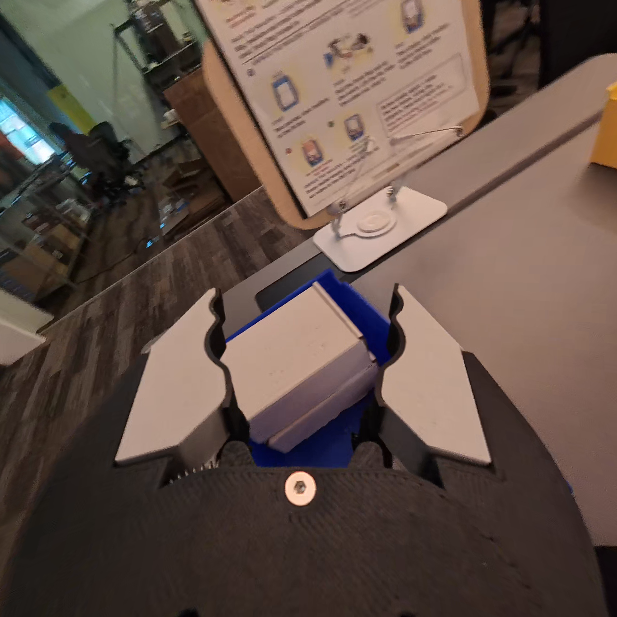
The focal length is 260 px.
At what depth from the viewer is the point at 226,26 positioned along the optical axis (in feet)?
0.876

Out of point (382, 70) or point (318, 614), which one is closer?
point (318, 614)

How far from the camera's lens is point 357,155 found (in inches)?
13.63

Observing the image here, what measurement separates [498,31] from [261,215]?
2.873m

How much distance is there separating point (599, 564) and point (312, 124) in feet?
1.574

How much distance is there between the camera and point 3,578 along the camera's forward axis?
1142mm

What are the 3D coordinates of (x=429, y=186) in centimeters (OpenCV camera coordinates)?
(24.8, -24.9, 53.0)

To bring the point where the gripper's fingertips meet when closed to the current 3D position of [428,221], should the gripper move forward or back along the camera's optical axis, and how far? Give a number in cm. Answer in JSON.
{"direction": "forward", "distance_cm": 31.4}

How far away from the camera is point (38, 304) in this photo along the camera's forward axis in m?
2.921

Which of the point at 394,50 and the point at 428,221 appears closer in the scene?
the point at 394,50

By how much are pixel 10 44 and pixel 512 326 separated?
7621mm

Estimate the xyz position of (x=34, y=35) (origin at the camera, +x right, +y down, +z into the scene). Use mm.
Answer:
(-4428, -4402, 4179)

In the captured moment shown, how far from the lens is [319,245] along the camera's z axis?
537mm

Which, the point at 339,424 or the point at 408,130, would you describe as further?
the point at 408,130

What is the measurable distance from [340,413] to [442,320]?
18.5cm

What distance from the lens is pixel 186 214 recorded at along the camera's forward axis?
8.490 feet

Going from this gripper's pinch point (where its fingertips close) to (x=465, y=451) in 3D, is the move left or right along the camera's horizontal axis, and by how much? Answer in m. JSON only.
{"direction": "right", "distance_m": 0.037}

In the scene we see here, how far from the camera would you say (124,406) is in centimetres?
7.0

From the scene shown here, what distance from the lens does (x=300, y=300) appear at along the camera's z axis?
0.317m

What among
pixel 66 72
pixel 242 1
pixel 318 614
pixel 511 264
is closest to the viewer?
pixel 318 614

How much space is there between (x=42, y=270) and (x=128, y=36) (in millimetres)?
4693

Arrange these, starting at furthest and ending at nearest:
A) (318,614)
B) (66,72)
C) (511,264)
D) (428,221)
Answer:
1. (66,72)
2. (428,221)
3. (511,264)
4. (318,614)

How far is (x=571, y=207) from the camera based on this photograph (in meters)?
0.383

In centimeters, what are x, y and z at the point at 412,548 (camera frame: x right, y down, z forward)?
(1.7, 4.0, 4.3)

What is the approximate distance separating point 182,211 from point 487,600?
10.296ft

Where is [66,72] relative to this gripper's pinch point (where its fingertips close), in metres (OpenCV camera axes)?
(-4.220, -4.095, 4.354)

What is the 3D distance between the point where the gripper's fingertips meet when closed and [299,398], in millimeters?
155
